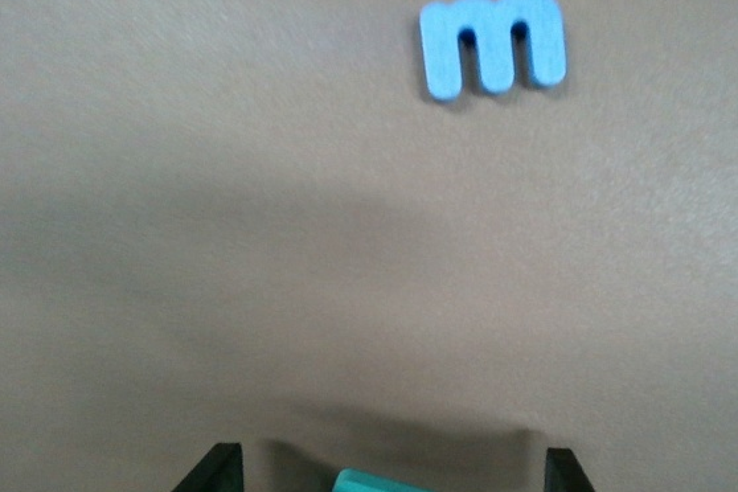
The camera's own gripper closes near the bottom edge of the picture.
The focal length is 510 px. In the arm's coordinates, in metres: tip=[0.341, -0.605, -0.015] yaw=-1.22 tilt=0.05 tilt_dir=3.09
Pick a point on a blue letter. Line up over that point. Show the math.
Blue letter: at (531, 8)
Going straight down, the gripper lands at: (395, 473)
Error right in the picture ≈ 0.039 m
Error up in the picture ≈ 0.134 m
Picture right, in the arm's axes = (cos(yaw), sin(yaw)) = (cos(-1.22), sin(-1.22)) = (0.344, -0.939)
Picture up, in the arm's axes = (-sin(yaw), cos(yaw)) = (0.939, 0.344)
Move = error right × picture right + error up × picture up = 0.039 × (0.344, -0.939) + 0.134 × (0.939, 0.344) = (0.139, 0.009) m
Target = tip + move = (0.341, -0.605) + (0.139, 0.009) = (0.480, -0.596) m
Length of the move = √(0.139² + 0.009²) = 0.139 m
Already lined up (within 0.02 m)? 0.139 ≥ 0.02, so no
